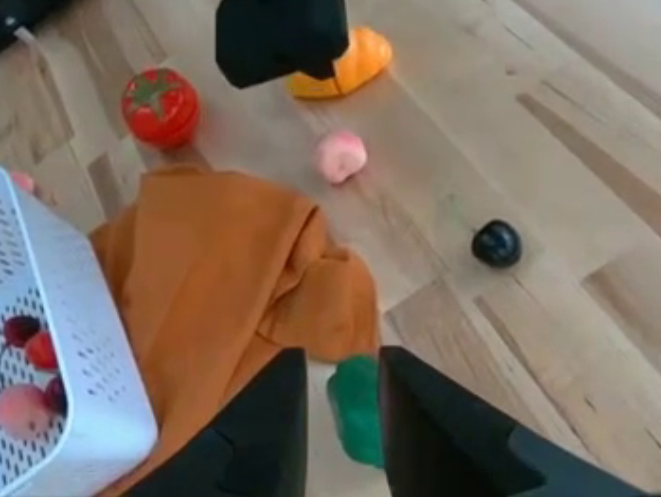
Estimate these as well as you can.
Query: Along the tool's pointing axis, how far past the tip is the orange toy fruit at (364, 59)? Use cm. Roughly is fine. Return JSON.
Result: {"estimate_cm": 32}
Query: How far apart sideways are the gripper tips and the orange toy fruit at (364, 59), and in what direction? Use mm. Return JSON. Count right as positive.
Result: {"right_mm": 36}
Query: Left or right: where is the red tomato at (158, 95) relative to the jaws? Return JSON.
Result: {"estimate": "left"}
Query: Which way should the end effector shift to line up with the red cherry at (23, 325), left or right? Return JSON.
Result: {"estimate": "left"}
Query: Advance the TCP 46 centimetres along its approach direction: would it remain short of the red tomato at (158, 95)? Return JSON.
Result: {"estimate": false}
